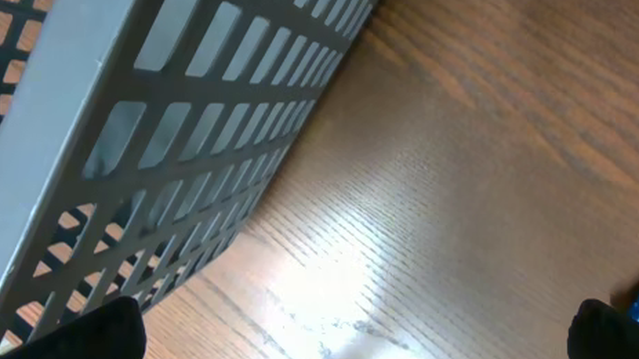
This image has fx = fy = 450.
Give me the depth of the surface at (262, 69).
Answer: 8.0 in
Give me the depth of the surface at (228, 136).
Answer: 8.2 in
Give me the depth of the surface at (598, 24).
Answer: 11.1 in
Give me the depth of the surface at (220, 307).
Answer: 16.1 in
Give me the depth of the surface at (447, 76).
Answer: 12.6 in
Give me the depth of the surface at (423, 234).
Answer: 13.4 in
